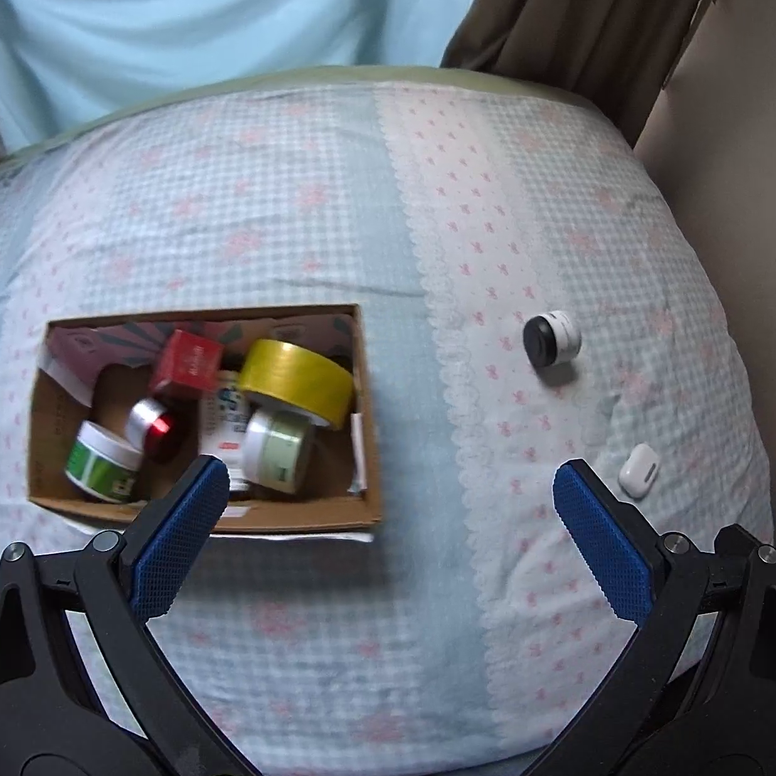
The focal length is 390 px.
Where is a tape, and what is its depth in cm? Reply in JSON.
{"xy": [295, 381], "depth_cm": 27.1}
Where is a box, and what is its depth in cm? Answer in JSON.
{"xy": [292, 519], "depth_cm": 24.1}
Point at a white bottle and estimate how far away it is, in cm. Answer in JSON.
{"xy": [223, 418], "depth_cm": 29.8}
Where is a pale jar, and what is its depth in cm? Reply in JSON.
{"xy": [276, 449], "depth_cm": 27.2}
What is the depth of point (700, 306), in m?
0.447
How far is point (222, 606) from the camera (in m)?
0.271
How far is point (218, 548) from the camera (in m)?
0.293
